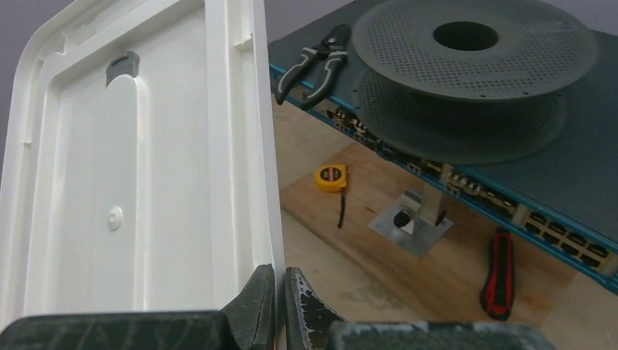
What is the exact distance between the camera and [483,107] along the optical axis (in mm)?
370

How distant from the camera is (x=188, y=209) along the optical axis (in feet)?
0.608

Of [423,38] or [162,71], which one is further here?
[423,38]

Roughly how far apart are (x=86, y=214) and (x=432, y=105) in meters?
0.303

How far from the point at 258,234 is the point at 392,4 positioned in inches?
13.39

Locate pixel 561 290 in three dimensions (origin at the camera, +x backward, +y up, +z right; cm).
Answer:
(-56.5, -15.8, 34.4)

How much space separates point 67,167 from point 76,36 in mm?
90

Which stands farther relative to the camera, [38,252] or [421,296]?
[421,296]

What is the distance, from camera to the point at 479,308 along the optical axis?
0.553 metres

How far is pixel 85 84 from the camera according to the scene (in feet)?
0.835

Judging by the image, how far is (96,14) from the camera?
0.253 metres

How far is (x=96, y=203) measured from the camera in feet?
0.717

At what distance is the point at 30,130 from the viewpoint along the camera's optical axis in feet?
0.848

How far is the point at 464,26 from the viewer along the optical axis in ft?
1.244

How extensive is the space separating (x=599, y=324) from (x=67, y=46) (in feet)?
2.203

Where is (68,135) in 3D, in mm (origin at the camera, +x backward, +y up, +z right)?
(-255, 26, -159)

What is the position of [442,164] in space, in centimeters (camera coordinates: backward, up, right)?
(-36.0, 0.9, 11.7)

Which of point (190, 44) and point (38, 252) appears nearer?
point (190, 44)

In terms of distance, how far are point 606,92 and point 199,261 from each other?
41.6 cm

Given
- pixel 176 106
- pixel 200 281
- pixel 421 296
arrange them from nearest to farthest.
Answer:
pixel 200 281, pixel 176 106, pixel 421 296

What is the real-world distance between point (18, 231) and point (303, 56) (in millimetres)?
332

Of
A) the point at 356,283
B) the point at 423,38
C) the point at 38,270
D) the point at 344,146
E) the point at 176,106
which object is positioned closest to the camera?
the point at 176,106

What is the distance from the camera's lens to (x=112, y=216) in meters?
0.206
